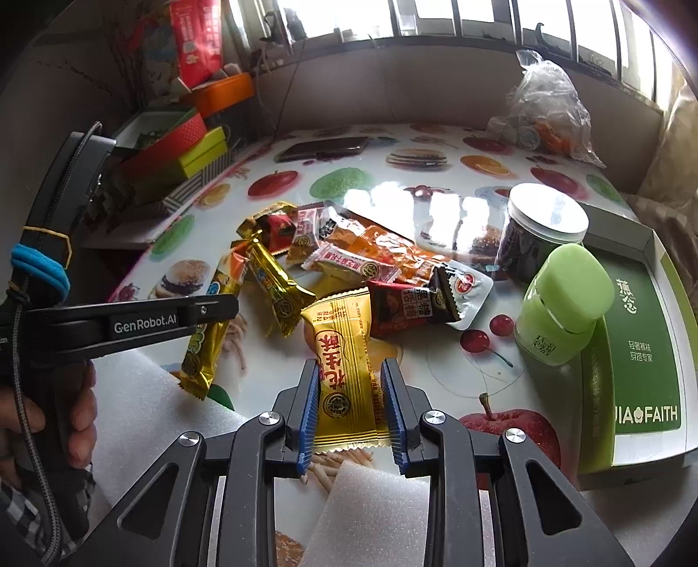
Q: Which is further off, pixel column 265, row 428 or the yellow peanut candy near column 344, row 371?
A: The yellow peanut candy near column 344, row 371 is more distant.
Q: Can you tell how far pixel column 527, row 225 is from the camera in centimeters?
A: It's about 15.1 cm away.
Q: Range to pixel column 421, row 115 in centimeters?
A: Maybe 49.7 cm.
